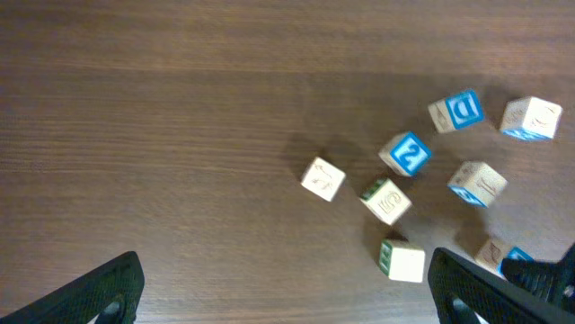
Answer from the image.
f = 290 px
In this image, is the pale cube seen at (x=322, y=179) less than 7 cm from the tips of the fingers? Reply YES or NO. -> NO.
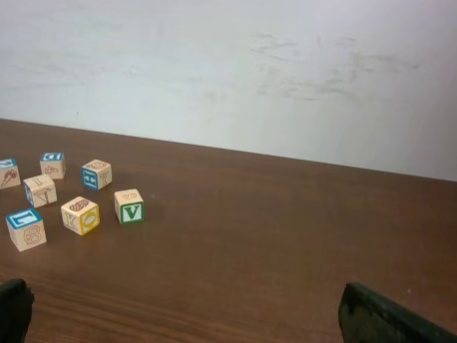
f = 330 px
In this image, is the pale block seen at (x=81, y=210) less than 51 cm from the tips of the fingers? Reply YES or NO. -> YES.
